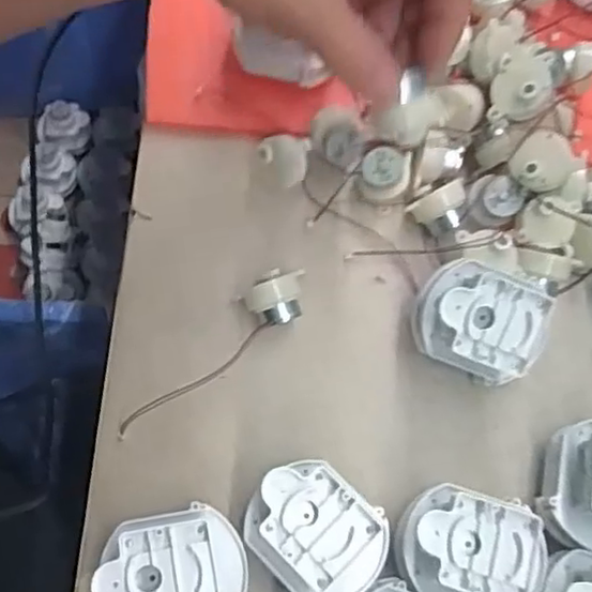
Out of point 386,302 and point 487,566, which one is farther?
point 386,302

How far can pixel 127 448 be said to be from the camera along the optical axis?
1.202ft

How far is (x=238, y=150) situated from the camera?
44.1 cm

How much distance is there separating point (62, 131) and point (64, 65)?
0.084 meters

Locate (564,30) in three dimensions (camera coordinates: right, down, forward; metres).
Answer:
(0.176, -0.174, 0.492)

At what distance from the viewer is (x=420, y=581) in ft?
1.110

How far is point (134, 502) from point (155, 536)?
52 millimetres

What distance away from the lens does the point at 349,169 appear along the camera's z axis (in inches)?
16.99

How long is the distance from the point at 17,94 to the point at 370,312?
699mm

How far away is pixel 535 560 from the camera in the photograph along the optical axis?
32.9 cm

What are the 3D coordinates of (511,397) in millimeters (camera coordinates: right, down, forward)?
(121, 59, 405)

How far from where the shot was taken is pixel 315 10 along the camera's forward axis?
0.974 feet

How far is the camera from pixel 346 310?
41.4 centimetres

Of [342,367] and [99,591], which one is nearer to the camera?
[99,591]

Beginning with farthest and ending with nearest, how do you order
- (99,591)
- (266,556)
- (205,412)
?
(205,412)
(266,556)
(99,591)

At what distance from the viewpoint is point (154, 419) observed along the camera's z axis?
1.233ft

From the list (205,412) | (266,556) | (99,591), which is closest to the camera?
(99,591)

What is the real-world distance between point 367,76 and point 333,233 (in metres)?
0.129

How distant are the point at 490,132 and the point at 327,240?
0.114 m

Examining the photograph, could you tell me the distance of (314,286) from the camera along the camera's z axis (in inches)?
16.45

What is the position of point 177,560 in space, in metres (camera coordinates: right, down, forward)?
(-0.055, 0.122, 0.306)

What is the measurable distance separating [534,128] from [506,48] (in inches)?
2.15

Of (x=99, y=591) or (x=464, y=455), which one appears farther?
(x=464, y=455)
